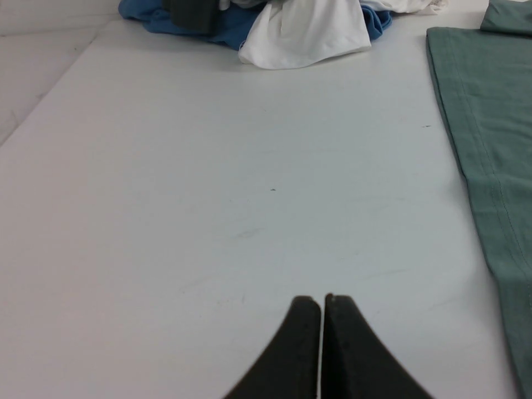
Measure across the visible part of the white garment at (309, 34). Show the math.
Physical size ≈ 12.9 cm
Edge pixels: (248, 34), (367, 34)
Size in pixels = 367 − 248 = 119 px
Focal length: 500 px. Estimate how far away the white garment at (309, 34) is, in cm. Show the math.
Distance from the camera = focal length × physical size / size in pixels = 500 × 12.9 / 119 = 54.2 cm
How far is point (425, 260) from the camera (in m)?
0.305
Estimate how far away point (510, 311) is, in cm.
26.9
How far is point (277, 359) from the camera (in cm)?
8.6
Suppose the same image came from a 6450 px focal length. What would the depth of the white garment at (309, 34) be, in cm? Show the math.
Distance from the camera = focal length × physical size / size in pixels = 6450 × 12.9 / 119 = 699.2 cm
